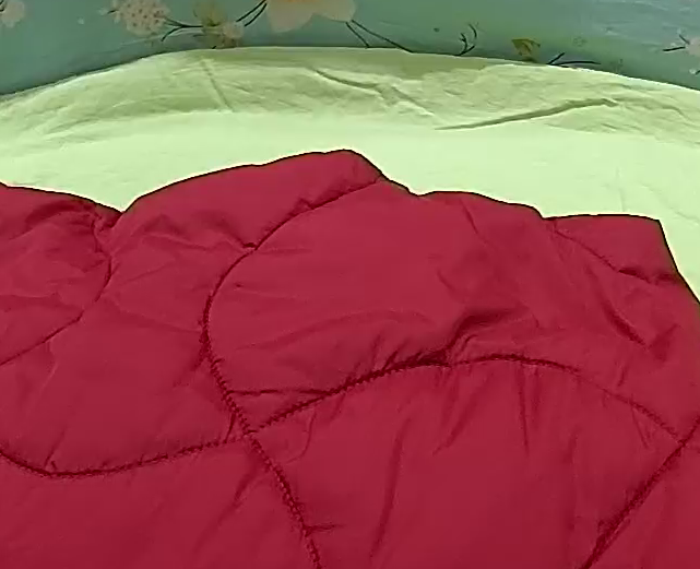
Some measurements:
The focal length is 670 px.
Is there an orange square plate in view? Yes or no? No
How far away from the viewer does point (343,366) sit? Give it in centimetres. 21.9 cm
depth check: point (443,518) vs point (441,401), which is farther Point (441,401)
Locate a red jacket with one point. (296,497)
